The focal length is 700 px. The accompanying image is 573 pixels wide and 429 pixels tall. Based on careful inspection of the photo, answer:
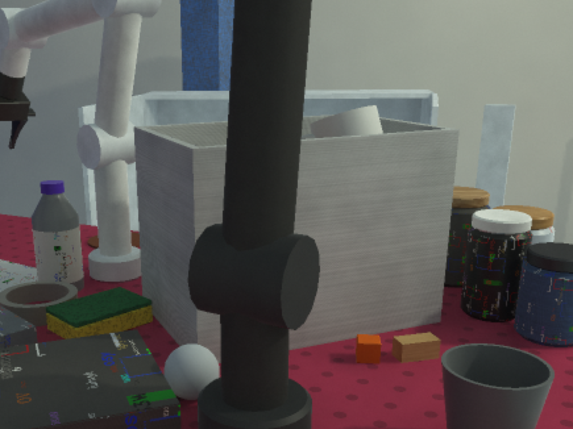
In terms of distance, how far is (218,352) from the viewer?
0.694 m

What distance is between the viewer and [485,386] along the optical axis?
0.507 metres

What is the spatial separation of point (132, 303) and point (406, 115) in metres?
1.755

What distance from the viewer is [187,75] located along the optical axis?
96.65 inches

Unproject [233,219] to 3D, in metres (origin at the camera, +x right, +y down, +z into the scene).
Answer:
(-0.039, 0.003, 0.513)

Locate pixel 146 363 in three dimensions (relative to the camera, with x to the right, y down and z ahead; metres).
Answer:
(-0.128, 0.138, 0.624)

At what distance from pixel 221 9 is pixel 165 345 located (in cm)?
184.4

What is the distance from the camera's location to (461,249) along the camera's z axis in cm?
92.2

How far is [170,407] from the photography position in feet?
1.808

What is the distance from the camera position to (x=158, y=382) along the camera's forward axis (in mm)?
590

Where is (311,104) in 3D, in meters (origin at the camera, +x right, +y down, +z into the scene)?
(0.079, -0.364, 2.393)

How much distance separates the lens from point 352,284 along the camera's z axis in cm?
75.3

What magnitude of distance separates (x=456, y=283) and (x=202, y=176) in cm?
43.3

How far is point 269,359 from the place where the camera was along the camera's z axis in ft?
1.736

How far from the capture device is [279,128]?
0.501m

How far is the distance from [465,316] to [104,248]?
47.5 centimetres
